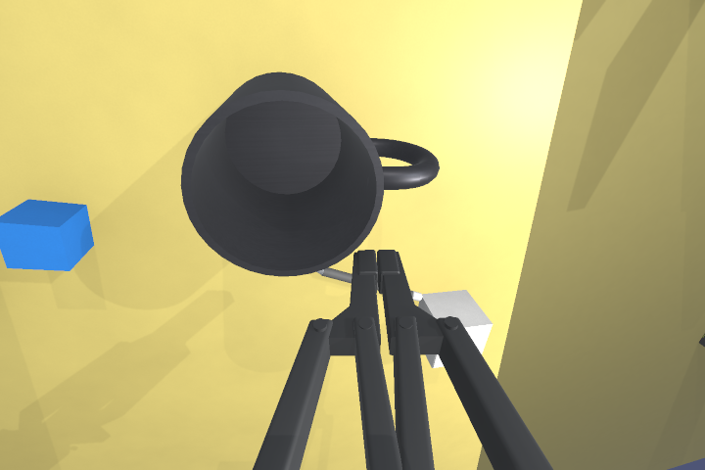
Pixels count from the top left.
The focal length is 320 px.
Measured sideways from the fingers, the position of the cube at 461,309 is 7.8 cm right.
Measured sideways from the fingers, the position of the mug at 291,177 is 4.7 cm left.
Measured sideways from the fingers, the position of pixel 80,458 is 25.8 cm left.
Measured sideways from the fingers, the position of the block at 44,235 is 16.5 cm left.
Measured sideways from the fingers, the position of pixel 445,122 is 4.9 cm right.
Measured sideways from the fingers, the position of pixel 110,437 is 22.6 cm left.
